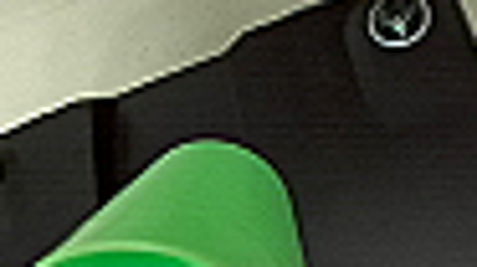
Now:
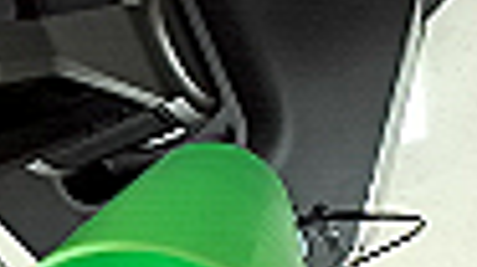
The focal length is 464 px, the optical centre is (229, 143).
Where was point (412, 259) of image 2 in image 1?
out of view
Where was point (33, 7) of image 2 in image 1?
hidden
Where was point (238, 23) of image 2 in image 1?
out of view
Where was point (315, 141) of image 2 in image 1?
out of view
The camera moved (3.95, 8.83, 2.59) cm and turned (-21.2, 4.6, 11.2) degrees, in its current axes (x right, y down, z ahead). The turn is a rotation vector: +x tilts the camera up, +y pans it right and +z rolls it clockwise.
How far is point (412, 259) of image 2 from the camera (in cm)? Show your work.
In image 1: out of view, so can't triangulate
Estimated depth ≈ 72.0 cm
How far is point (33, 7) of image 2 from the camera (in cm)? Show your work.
In image 1: hidden, so can't triangulate
Estimated depth ≈ 49.2 cm
